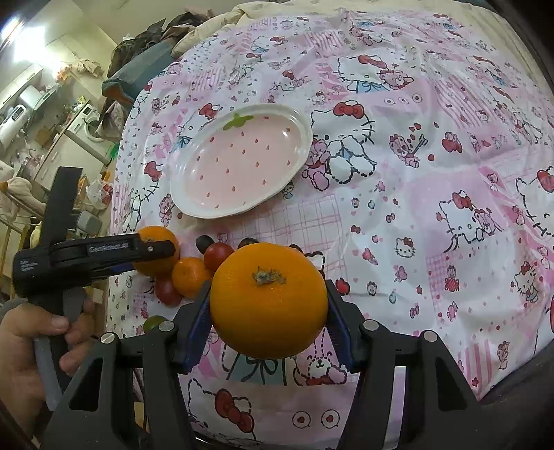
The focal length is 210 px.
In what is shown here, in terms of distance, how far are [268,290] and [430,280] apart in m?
0.137

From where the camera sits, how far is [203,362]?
16.7cm

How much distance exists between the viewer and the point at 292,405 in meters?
0.122

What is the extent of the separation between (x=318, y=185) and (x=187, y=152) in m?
0.211

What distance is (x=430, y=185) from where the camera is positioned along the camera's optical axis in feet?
0.528

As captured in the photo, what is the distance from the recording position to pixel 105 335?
61 mm

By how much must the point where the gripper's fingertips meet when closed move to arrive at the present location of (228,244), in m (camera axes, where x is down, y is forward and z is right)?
(-0.021, 0.102, -0.045)

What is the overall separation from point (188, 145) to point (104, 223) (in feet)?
5.638

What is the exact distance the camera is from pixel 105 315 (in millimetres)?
1037

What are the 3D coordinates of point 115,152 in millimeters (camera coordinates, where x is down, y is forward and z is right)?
(-988, 2053, -1931)

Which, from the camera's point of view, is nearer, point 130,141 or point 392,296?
point 392,296

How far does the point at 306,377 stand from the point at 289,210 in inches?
6.04

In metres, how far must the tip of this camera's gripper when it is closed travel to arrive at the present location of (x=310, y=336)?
0.047

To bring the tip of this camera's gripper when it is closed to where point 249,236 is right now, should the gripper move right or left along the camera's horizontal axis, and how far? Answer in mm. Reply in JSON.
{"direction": "left", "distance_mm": 21}

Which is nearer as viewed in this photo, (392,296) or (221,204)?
(392,296)

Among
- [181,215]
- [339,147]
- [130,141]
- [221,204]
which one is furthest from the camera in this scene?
[130,141]

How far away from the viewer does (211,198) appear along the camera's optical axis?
0.264 metres

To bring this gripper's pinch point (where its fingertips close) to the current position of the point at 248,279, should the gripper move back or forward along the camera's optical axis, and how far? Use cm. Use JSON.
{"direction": "back", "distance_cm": 3.9}

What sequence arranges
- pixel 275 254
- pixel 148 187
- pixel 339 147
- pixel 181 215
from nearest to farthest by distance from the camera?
pixel 275 254 < pixel 339 147 < pixel 181 215 < pixel 148 187

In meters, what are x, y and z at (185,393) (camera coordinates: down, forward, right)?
(0.163, 0.155, -0.083)

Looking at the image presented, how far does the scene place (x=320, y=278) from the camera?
0.318 ft

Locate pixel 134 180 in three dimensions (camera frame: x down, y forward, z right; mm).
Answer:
(-94, 336, -251)

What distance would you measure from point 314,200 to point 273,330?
14.8cm

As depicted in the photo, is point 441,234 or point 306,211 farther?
point 306,211

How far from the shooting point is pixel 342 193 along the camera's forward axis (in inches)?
7.62

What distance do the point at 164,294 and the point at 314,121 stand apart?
282mm

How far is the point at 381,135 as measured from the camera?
0.663ft
